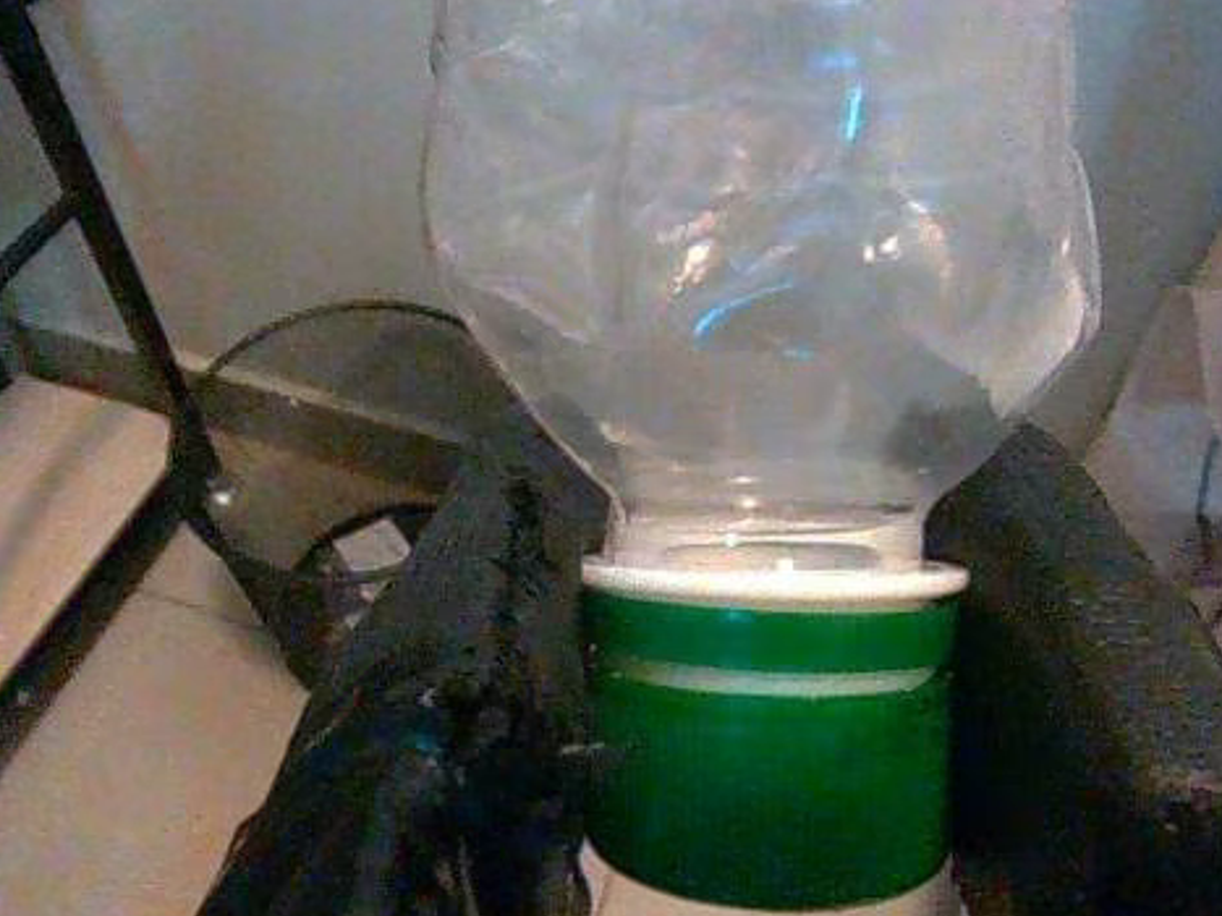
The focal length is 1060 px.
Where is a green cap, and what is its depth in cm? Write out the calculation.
Position in the image: (775, 739)
Endpoints: (607, 748), (944, 756)
Span in the image = sqrt((944 - 607)^2 + (756 - 748)^2) = 337 px
True span ≈ 2.2 cm
Depth = focal length * true span / span in the image = 1060 * 2.2 / 337 = 6.9 cm
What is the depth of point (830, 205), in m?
0.071
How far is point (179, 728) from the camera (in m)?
0.861
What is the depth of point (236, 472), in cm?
99.8
